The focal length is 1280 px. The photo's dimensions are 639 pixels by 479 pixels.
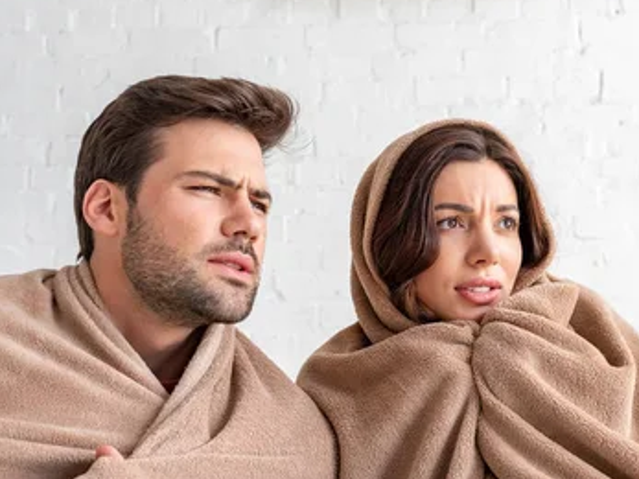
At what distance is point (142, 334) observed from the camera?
208 cm

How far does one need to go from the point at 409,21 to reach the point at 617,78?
621mm

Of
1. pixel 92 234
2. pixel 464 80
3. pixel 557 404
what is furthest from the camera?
pixel 464 80

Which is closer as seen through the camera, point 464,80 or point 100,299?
point 100,299

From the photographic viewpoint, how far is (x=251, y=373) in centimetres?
206

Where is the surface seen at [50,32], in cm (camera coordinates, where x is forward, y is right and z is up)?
(384, -80, 62)

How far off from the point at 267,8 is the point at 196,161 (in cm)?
178

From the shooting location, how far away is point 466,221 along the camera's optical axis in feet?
6.59

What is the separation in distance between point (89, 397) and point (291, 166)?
190cm

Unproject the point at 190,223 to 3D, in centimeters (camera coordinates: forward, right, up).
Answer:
(204, -20, 3)

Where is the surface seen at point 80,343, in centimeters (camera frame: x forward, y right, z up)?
(198, -36, -16)

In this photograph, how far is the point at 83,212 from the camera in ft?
7.15

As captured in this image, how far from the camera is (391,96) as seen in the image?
3683mm

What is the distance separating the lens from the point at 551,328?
1897mm

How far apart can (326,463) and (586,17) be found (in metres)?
2.09

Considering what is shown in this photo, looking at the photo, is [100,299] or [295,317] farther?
[295,317]

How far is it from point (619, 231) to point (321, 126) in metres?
0.90

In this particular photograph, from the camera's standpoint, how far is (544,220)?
2.08 meters

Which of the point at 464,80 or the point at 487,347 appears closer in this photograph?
the point at 487,347

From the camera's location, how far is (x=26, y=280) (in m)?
2.08

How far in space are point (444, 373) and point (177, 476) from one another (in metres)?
0.41

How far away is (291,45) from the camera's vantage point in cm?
374

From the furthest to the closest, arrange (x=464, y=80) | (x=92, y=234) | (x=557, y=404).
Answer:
(x=464, y=80), (x=92, y=234), (x=557, y=404)
